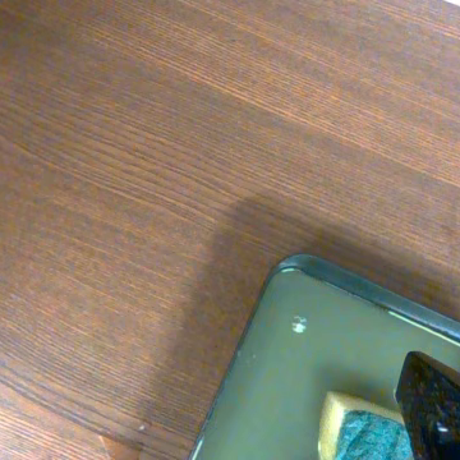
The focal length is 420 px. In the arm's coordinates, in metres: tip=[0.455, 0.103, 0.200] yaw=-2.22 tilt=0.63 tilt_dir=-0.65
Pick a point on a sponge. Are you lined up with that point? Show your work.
Sponge: at (363, 433)
Spot straight below the gripper: (195, 327)
Error right in the image: about 0.106 m
Error up in the image: about -0.062 m
Image right, in the arm's axes = (cos(yaw), sin(yaw)) = (cos(-2.22), sin(-2.22)) = (-0.605, -0.797)
Image up, in the arm's axes = (-sin(yaw), cos(yaw)) = (0.797, -0.605)
Move = error right * image right + error up * image up = 0.106 * (-0.605, -0.797) + (-0.062) * (0.797, -0.605) = (-0.114, -0.047) m
New position = tip + move = (0.455, 0.103) + (-0.114, -0.047) = (0.341, 0.056) m
Length of the move = sqrt((-0.114)^2 + (-0.047)^2) = 0.123 m
Lined up (within 0.02 m)? 0.123 >= 0.02, so no
